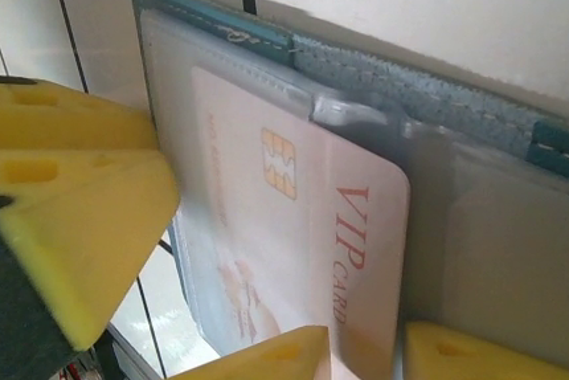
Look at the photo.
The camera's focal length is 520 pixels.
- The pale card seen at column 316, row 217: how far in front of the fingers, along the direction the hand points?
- 10 mm
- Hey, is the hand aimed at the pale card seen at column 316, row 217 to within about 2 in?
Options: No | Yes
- Yes
